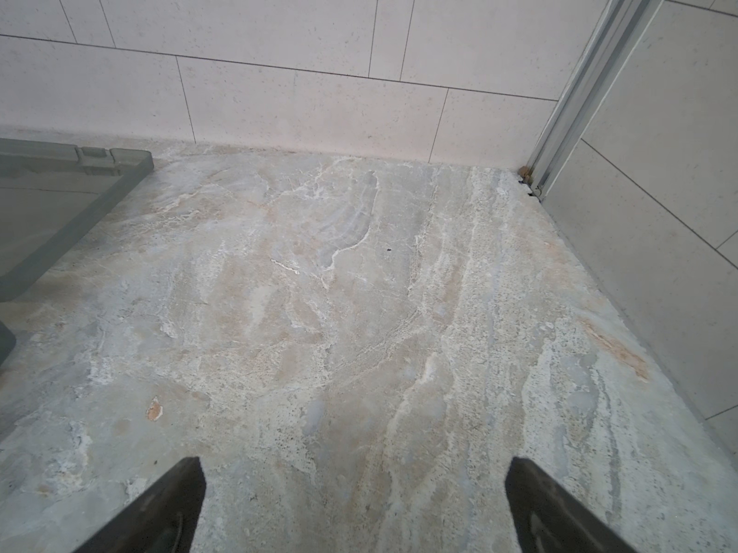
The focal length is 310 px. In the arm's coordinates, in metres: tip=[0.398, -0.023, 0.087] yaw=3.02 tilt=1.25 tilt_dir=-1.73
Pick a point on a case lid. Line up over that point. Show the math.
Case lid: at (20, 216)
Spot straight below the gripper: (334, 530)
Error right in the image ≈ -0.262 m
Error up in the image ≈ 0.195 m
Image right, in the arm's axes = (cos(yaw), sin(yaw)) = (cos(3.02), sin(3.02)) = (-0.993, 0.121)
Image up, in the arm's axes = (-sin(yaw), cos(yaw)) = (-0.121, -0.993)
Move = error right × image right + error up × image up = -0.262 × (-0.993, 0.121) + 0.195 × (-0.121, -0.993) = (0.237, -0.225) m
New position = tip + move = (0.398, -0.023) + (0.237, -0.225) = (0.635, -0.248) m
Distance to move = √(0.237² + (-0.225)²) = 0.327 m
Lined up before the move (within 0.02 m)? 0.327 ≥ 0.02, so no
